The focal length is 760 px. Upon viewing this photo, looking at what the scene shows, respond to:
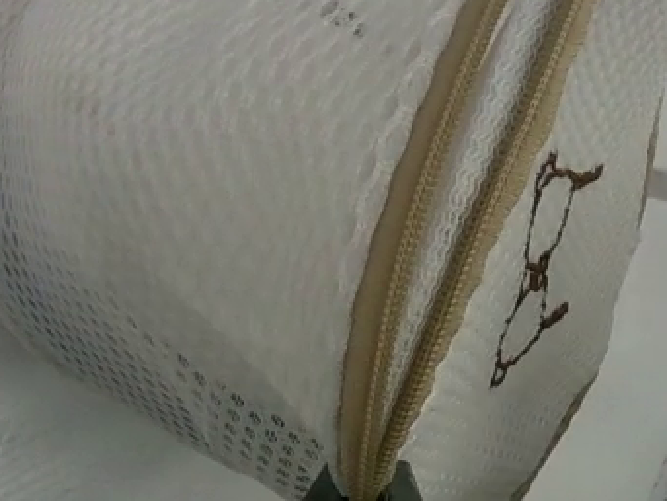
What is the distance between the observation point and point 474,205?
116 millimetres

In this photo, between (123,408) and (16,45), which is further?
(123,408)

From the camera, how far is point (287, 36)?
13.6cm

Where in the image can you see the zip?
(502, 199)

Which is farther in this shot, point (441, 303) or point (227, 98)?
point (227, 98)

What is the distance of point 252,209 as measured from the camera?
0.13 metres

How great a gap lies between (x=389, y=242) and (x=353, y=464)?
0.04 metres

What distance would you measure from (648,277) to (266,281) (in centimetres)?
41.2

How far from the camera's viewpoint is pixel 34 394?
23.3 centimetres

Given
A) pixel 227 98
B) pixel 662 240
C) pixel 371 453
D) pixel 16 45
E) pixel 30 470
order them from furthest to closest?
pixel 662 240 > pixel 30 470 > pixel 16 45 > pixel 227 98 > pixel 371 453

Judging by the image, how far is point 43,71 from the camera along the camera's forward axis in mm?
175

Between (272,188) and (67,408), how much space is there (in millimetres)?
144

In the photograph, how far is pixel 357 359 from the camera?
0.11 meters

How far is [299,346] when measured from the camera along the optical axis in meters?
0.12

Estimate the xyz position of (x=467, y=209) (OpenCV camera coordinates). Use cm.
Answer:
(2.0, -0.6, 11.5)

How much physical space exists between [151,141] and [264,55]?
2.6 centimetres

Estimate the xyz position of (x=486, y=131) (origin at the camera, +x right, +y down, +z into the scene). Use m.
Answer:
(0.023, -0.018, 0.113)

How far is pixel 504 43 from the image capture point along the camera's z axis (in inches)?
4.52
